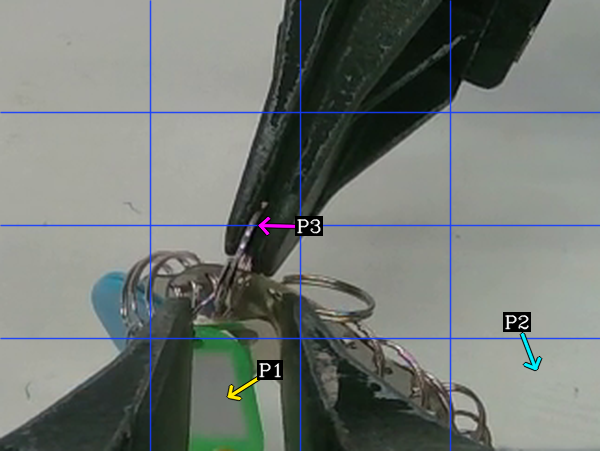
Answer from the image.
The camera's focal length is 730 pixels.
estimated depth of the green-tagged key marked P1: 17.3 cm
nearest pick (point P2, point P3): point P3
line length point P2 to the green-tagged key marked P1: 21.1 cm
